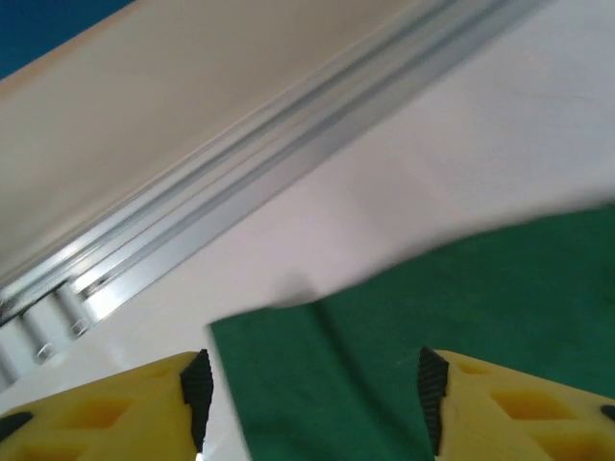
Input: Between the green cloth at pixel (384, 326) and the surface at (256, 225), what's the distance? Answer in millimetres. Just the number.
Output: 122
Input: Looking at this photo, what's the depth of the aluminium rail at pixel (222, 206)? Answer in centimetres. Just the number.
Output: 29.4
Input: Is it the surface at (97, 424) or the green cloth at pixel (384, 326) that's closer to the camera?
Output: surface at (97, 424)
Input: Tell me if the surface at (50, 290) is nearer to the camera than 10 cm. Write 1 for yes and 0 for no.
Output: 0
